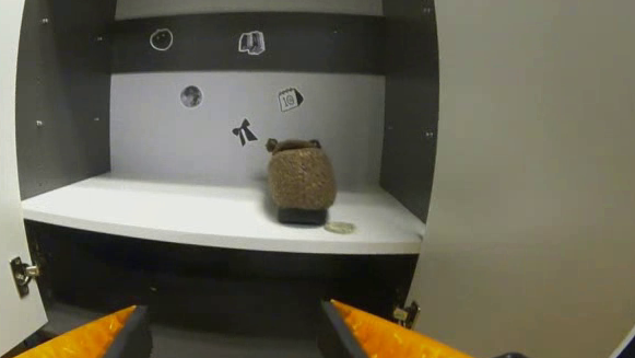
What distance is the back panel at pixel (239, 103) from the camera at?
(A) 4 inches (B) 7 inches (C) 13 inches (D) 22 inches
D
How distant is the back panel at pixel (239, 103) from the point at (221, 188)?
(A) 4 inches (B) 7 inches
B
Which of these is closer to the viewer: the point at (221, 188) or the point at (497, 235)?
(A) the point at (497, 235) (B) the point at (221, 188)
A
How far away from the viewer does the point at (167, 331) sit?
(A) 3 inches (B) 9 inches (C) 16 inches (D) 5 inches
C
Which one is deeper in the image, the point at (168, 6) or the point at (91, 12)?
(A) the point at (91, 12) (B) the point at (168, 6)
B
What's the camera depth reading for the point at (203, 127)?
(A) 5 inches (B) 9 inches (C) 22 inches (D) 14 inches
C
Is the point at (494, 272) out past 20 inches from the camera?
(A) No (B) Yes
A
